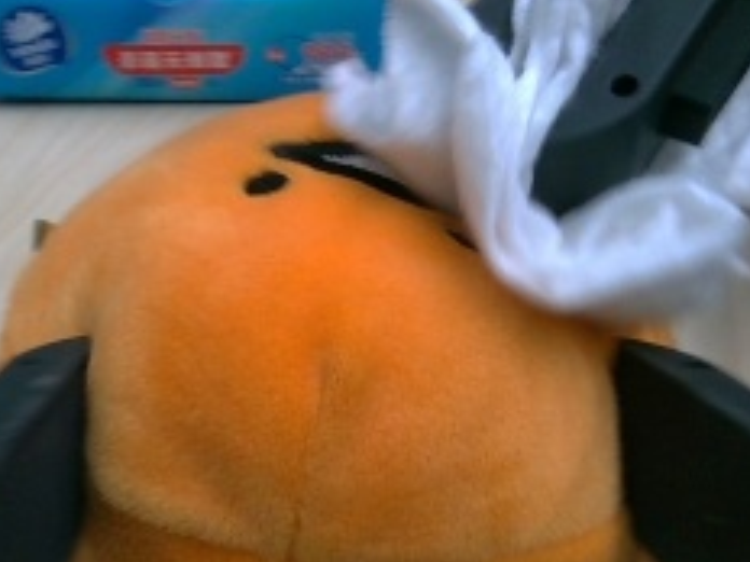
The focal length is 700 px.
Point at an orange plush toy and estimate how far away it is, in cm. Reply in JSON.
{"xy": [360, 557], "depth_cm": 7.2}
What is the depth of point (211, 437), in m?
0.075
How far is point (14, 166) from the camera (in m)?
0.292
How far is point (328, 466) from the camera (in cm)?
7.2
